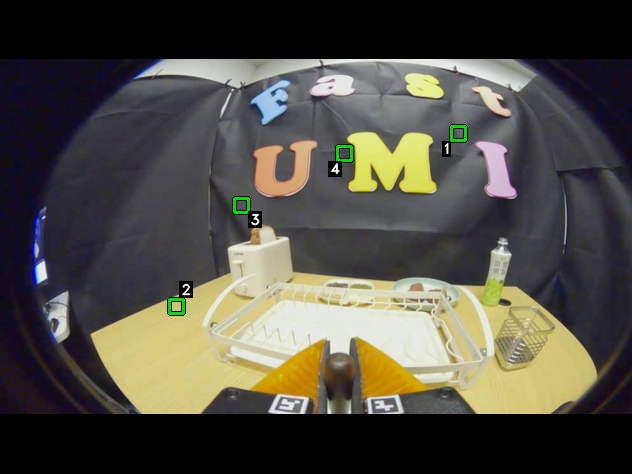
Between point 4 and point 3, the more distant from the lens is point 3.
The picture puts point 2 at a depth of 17.9 inches.
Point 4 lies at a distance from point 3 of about 21.3 inches.
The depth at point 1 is 24.8 inches.
